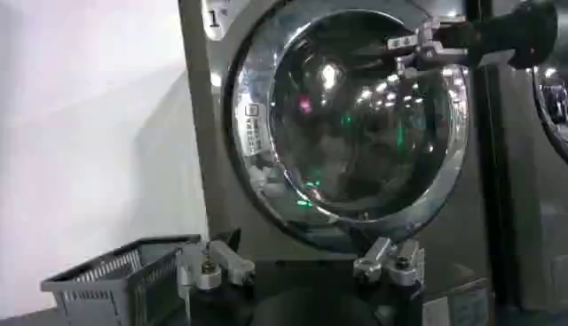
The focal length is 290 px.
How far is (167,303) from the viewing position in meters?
1.050

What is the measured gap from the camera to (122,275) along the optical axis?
1.104 meters

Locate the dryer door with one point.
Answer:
(258, 106)

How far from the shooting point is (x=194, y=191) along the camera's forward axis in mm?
1292

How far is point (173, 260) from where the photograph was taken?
105.8cm

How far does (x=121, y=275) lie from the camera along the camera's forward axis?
1.098 metres
